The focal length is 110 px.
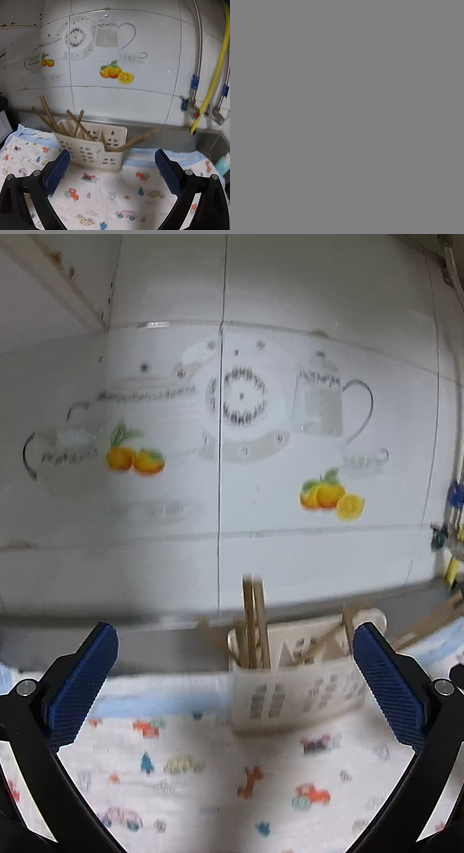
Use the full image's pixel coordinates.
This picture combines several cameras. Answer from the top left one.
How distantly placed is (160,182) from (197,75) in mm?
339

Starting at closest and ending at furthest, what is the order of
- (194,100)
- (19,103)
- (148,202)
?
1. (148,202)
2. (194,100)
3. (19,103)

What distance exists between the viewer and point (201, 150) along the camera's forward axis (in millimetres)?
370

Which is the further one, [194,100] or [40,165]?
[40,165]

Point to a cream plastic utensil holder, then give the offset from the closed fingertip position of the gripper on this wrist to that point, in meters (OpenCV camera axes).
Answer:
[92,147], offset (-0.051, 0.034, 0.122)

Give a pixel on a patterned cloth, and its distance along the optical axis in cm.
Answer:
[104, 191], 25.5 cm

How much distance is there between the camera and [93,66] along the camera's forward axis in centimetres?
29.6

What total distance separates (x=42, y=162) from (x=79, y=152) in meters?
0.190

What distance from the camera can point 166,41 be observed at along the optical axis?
229 mm

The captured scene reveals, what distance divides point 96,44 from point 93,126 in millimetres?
235

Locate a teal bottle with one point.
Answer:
[225, 162]

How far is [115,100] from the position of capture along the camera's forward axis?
344 millimetres

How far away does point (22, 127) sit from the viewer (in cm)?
42.7

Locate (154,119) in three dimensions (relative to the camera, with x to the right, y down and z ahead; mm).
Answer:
(135, 13, 358)

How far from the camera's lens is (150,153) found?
0.379 m

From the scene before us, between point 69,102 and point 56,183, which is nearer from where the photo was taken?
point 56,183

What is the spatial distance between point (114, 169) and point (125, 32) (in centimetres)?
40.0

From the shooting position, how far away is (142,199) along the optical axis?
0.230m

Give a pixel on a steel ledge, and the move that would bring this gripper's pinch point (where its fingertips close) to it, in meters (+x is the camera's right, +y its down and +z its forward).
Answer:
(147, 125), offset (0.112, -0.007, 0.230)

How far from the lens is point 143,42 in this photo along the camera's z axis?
242 millimetres

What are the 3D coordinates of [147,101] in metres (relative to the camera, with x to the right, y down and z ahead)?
(0.101, -0.044, 0.330)
